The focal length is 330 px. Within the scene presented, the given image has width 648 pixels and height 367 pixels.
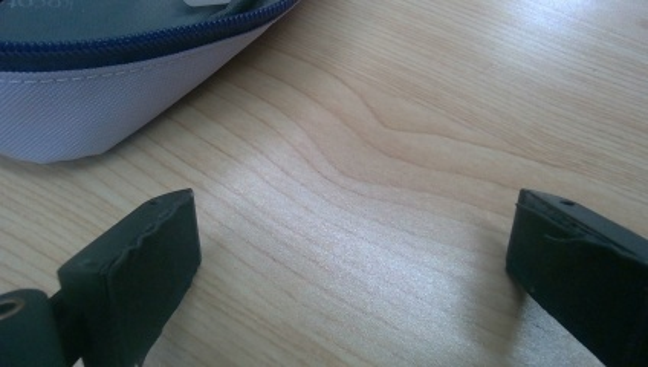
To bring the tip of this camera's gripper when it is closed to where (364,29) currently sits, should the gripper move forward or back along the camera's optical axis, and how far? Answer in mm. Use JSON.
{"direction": "forward", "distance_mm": 30}

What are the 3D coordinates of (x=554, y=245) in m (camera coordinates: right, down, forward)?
(0.051, 0.014, 0.073)

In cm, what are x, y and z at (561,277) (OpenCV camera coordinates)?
(5.3, 2.0, 7.2)

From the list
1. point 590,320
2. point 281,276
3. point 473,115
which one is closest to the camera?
point 590,320

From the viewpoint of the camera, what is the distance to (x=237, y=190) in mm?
108

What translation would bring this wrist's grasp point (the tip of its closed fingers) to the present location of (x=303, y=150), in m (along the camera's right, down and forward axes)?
(-0.016, -0.020, 0.002)

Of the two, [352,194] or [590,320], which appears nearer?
[590,320]

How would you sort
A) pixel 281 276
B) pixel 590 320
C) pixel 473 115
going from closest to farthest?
pixel 590 320, pixel 281 276, pixel 473 115

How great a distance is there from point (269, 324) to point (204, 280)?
23 millimetres

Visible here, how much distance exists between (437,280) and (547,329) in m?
0.031

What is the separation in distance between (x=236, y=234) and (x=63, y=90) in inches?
2.38

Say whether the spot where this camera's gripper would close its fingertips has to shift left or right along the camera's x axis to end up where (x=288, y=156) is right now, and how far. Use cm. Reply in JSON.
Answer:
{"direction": "left", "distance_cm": 2.1}

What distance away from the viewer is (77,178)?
111mm

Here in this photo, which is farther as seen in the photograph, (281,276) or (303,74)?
(303,74)

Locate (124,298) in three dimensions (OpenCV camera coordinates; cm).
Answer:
(-3.5, 2.0, 5.7)

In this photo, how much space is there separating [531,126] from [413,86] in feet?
0.146

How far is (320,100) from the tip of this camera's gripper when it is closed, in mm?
43

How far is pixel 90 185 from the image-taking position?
10.9cm

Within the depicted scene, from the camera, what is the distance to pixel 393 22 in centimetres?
14.5

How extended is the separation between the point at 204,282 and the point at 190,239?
2.1cm

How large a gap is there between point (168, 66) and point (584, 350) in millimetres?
138

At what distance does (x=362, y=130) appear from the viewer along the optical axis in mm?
118

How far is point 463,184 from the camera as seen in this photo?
0.356ft

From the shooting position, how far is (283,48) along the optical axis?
5.43 inches

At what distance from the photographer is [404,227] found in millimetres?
102

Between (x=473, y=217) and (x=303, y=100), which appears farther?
(x=303, y=100)

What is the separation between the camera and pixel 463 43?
139 millimetres
